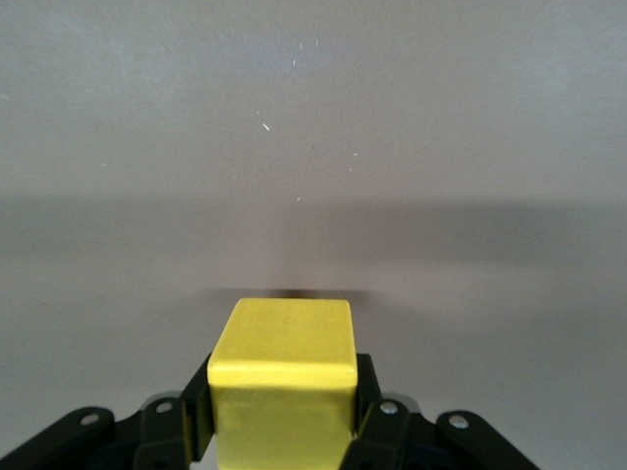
Tell me whether the block @ (282, 378) is closer to the camera than the surface at (602, 449). Answer yes or no.
Yes.
Tell me whether the surface at (71, 158) is closer to the camera than the surface at (237, 347). Answer yes or no.
No.
Tell me whether the surface at (391, 30) is closer to the camera than the surface at (387, 286). Answer yes or no.
Yes.
please estimate depth for the surface at (195, 191)
Measure in cm. Number only.
18.6
Tell me the distance between the block @ (282, 378) and the surface at (237, 347). Measure in cm. Number only.
2.1
